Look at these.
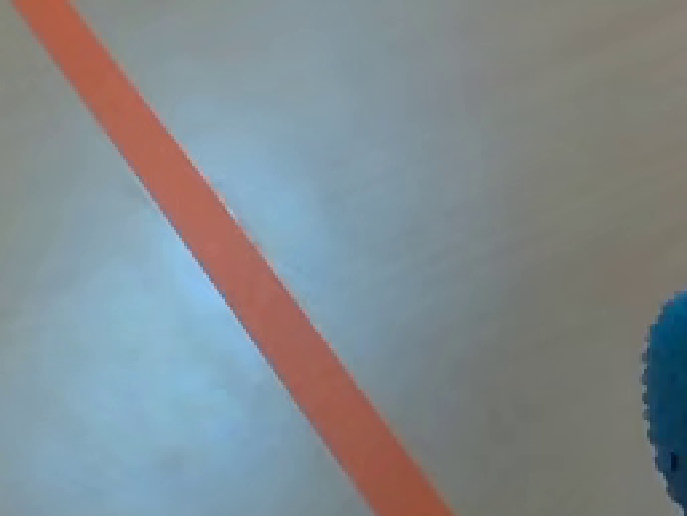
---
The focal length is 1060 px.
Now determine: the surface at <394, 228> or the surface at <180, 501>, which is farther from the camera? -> the surface at <394, 228>
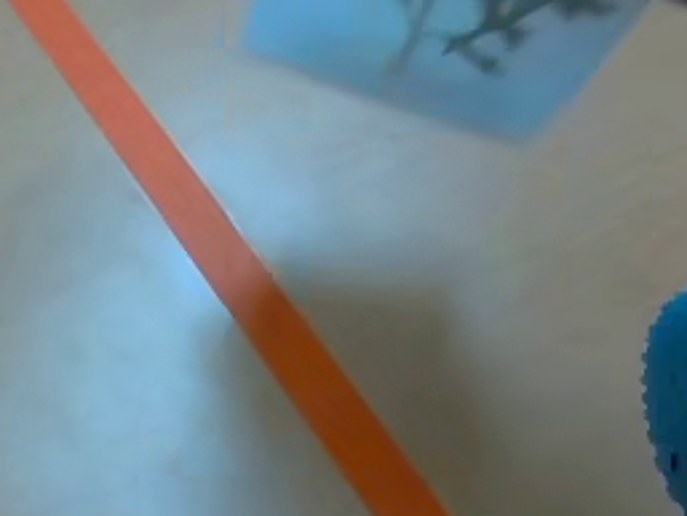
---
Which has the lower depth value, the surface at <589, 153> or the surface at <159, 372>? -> the surface at <159, 372>
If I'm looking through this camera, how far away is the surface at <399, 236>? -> 357 mm
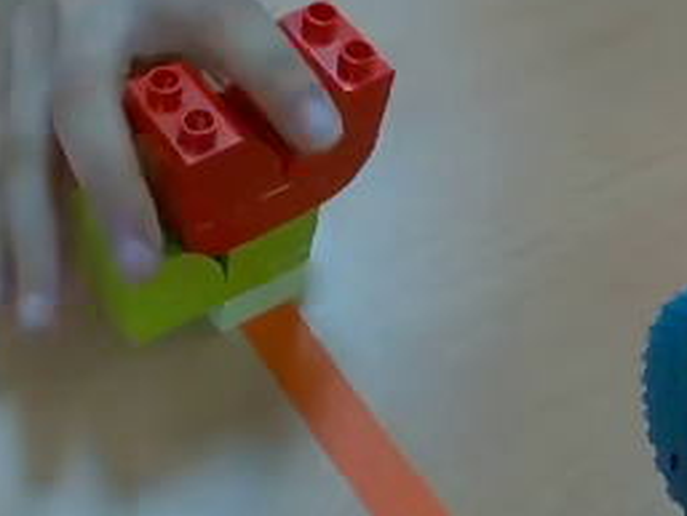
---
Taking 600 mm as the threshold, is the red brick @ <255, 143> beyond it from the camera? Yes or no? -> no
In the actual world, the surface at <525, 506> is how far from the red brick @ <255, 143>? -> 135 mm
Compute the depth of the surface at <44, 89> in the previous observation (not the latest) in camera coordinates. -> 366 mm
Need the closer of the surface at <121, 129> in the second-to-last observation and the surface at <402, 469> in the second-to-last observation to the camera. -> the surface at <402, 469> in the second-to-last observation
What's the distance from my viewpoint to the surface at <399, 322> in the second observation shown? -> 339 mm
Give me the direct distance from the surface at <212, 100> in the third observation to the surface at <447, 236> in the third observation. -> 122 mm
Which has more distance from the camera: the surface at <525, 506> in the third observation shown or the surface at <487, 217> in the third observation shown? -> the surface at <487, 217> in the third observation shown
